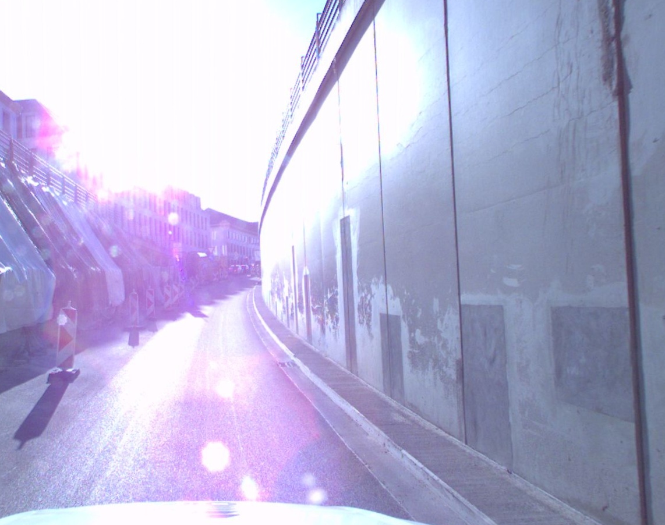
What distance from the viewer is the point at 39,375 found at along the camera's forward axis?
890cm

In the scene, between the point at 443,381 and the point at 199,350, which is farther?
the point at 199,350

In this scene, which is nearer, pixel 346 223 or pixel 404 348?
pixel 404 348

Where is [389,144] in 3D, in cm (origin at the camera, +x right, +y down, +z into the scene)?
(58, -137, 713)

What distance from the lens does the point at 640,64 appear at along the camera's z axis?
11.2 feet

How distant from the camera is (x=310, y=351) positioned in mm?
11861

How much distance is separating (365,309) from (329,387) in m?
1.19

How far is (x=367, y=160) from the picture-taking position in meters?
8.00

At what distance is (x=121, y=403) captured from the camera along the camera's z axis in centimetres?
690

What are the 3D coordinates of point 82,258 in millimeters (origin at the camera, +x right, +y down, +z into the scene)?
(-8117, -164, 17166)

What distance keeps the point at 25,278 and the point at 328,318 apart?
6.29 metres

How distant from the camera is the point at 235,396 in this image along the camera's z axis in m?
7.78

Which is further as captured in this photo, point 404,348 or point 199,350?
point 199,350

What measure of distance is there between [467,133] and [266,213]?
19.5m

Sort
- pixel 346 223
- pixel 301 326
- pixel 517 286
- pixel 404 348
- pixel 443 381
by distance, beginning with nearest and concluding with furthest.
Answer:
pixel 517 286, pixel 443 381, pixel 404 348, pixel 346 223, pixel 301 326

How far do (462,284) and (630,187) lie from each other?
79.9 inches

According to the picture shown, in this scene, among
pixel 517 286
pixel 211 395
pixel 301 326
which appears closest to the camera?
pixel 517 286

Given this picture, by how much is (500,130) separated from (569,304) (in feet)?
4.69

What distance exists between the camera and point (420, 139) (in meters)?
6.18

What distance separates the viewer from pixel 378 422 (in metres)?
6.12

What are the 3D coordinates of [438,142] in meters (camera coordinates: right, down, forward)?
(0.90, -1.09, 5.78)

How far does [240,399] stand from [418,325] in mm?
2629

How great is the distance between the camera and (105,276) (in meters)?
19.3
